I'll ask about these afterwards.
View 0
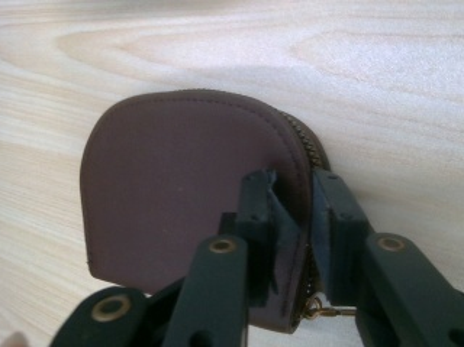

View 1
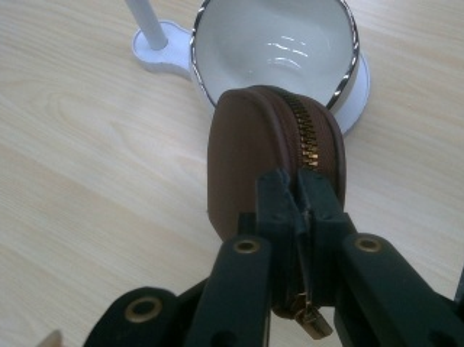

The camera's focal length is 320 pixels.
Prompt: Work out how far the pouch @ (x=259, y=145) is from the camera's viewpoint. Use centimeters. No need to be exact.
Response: 14cm from the camera.

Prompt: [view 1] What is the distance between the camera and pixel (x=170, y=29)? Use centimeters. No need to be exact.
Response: Estimated at 35cm.

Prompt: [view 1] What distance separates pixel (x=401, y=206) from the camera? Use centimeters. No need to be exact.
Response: That's 27cm.

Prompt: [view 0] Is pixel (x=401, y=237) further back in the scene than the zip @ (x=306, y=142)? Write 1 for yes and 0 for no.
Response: 0

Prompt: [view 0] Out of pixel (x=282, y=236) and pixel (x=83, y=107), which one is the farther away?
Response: Pixel (x=83, y=107) is farther.

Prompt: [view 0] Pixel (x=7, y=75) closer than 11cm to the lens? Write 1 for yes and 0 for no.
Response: 0

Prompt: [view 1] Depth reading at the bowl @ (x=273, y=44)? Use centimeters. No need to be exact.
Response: 28cm or so.

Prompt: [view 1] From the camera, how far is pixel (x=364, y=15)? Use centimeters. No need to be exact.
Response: Somewhere near 34cm.

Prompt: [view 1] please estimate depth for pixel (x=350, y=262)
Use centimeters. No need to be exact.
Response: Estimated at 7cm.

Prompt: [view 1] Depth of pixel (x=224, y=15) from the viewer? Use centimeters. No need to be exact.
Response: Its depth is about 25cm.

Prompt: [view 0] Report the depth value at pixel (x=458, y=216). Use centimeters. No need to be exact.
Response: Depth: 10cm.

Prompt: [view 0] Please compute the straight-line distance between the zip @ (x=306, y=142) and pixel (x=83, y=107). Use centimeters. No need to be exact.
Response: Estimated: 15cm.

